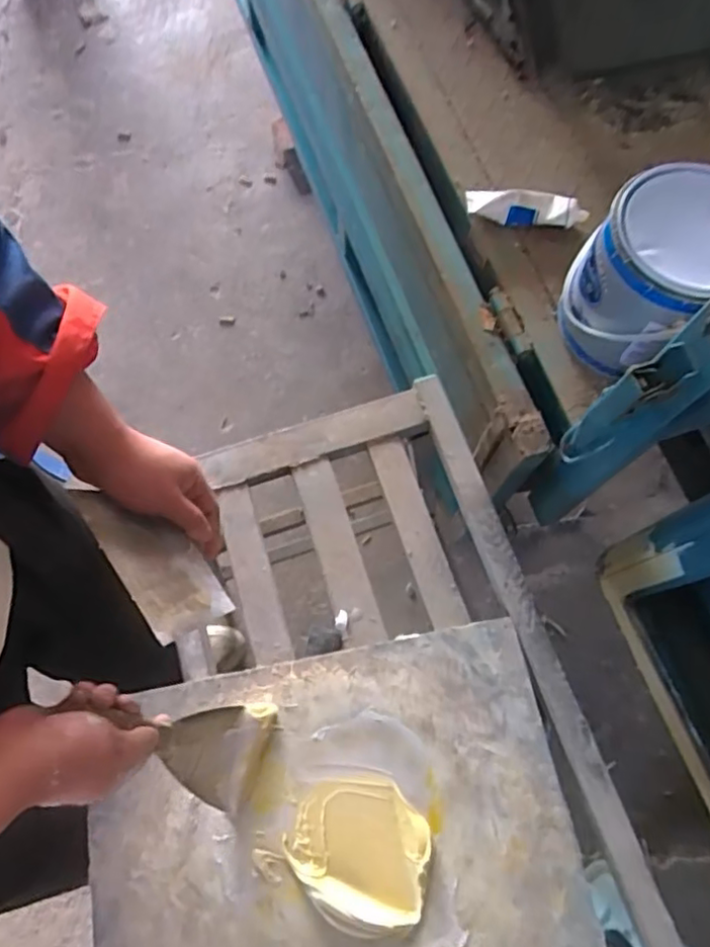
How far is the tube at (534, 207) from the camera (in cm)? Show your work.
Edges: (465, 207), (586, 210)
True span: about 15.0 cm
Span in pixels = sqrt((586 - 465)^2 + (210 - 207)^2) = 121 px
Focal length: about 630 px
Distance = focal length * true span / span in pixels = 630 * 15.0 / 121 = 78.1 cm
